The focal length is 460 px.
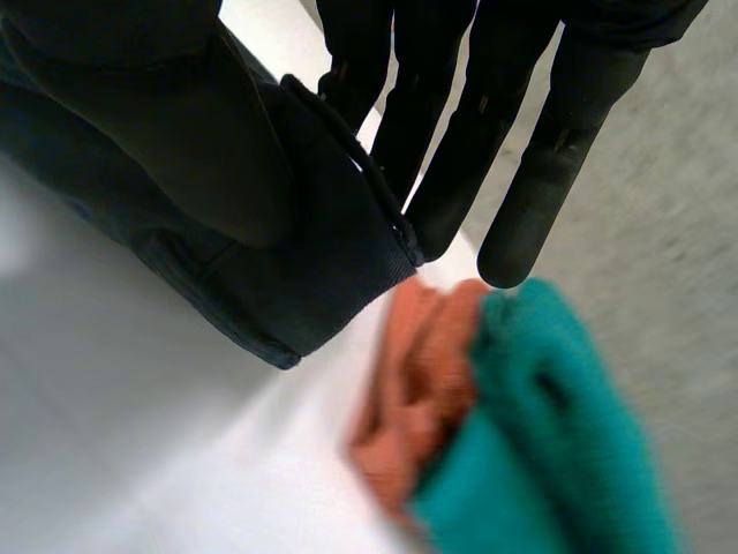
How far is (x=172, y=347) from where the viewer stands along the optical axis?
0.622 ft

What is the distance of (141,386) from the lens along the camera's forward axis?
171mm

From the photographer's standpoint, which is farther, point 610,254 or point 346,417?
point 610,254

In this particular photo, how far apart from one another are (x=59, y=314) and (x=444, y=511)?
0.175 m

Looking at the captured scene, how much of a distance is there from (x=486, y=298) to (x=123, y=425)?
0.882 feet

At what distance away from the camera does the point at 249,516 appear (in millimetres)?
179

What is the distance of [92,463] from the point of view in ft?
0.482

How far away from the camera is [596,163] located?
55.7 centimetres

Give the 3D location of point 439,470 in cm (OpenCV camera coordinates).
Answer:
(3.6, 9.4, 21.5)

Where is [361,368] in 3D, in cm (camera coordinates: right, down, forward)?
(-0.2, 5.9, 28.2)

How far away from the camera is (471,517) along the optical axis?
7.92 inches

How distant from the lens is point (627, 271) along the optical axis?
1.938ft

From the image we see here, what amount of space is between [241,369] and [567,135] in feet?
0.543

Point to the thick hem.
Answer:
(288, 266)

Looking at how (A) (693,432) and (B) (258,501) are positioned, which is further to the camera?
(A) (693,432)

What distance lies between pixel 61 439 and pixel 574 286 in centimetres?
61.3

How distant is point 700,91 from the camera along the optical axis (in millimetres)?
498
